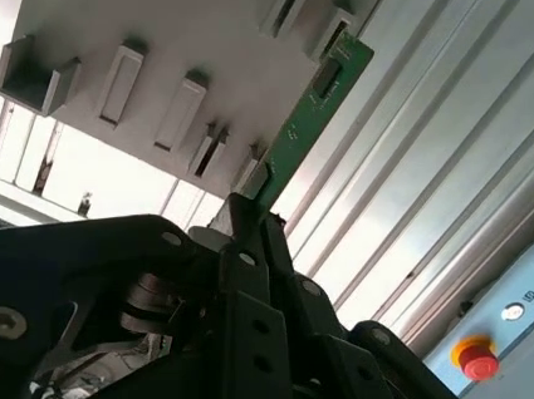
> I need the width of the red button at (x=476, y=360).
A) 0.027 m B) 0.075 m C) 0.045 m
A
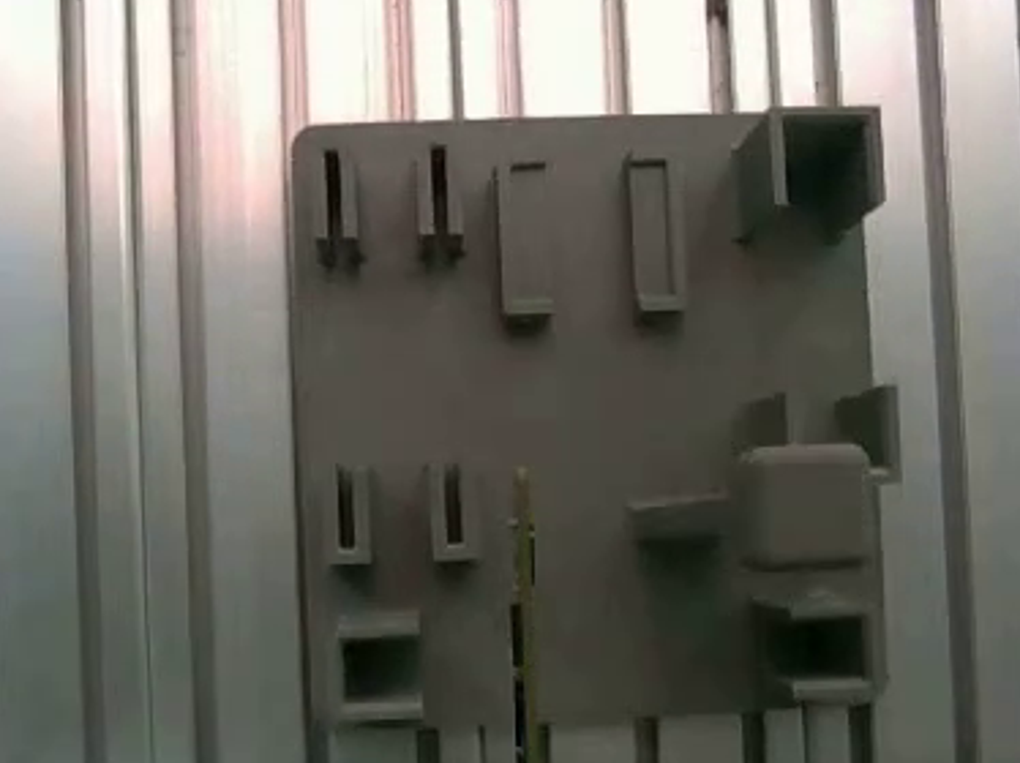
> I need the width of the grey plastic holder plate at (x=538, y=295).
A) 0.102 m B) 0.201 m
B
